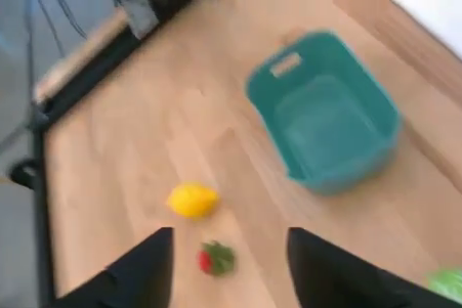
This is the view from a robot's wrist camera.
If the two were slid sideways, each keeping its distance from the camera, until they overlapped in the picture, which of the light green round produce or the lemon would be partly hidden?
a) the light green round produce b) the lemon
b) the lemon
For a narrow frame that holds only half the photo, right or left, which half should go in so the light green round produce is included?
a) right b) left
a) right
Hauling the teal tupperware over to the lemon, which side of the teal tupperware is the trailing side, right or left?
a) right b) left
a) right
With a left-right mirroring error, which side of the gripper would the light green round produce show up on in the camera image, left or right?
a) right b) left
b) left
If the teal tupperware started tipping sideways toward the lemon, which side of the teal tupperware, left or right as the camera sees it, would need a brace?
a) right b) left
b) left
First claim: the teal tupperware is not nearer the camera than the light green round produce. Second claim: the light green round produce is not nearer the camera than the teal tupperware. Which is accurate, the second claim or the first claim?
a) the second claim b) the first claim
b) the first claim
